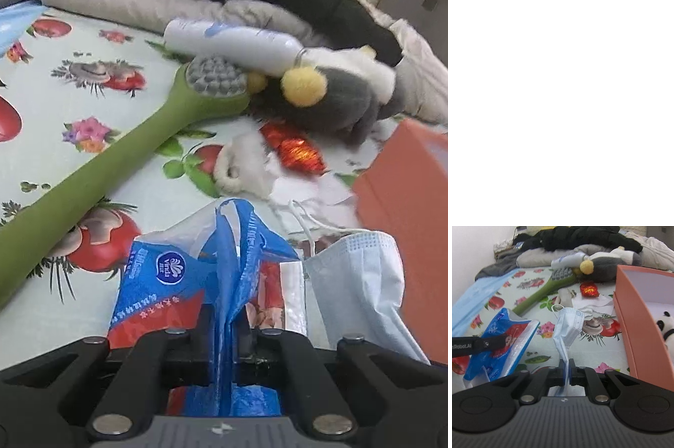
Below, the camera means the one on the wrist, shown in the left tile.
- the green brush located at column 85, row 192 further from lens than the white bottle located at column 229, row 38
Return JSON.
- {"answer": false}
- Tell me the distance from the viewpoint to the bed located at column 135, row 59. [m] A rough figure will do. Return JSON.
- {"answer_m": 0.49}
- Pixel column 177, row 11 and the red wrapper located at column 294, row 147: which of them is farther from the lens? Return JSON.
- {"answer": "pixel column 177, row 11"}
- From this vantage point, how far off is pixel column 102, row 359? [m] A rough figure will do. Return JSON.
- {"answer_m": 0.09}
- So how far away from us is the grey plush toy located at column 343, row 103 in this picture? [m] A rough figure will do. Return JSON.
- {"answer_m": 0.44}
